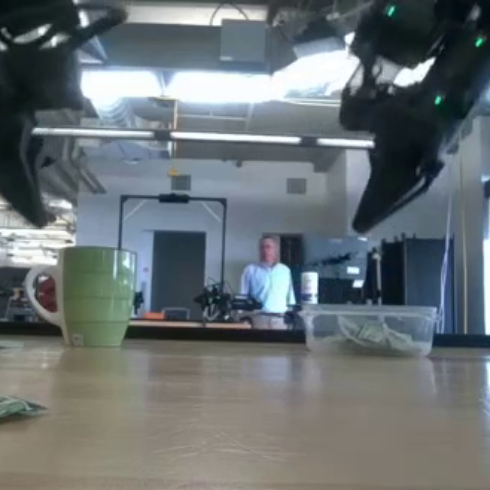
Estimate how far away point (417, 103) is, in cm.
44.5
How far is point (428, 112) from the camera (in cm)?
43.9
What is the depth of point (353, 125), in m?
0.50
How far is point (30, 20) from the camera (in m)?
0.40
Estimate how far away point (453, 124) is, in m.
0.44
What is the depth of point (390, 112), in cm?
38.9
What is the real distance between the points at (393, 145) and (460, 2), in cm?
14.2
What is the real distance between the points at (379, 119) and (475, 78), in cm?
11.7
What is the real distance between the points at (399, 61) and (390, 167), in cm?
10.7
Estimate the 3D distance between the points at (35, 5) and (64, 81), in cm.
7.3
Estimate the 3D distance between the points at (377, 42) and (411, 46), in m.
0.03
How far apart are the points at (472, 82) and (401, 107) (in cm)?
9.9
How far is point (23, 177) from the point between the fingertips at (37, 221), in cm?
3.6
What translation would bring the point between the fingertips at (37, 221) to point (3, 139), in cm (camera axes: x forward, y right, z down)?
-1.9, -1.9, -6.1
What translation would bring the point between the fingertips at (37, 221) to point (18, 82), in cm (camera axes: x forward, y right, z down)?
-1.0, -1.1, -10.7
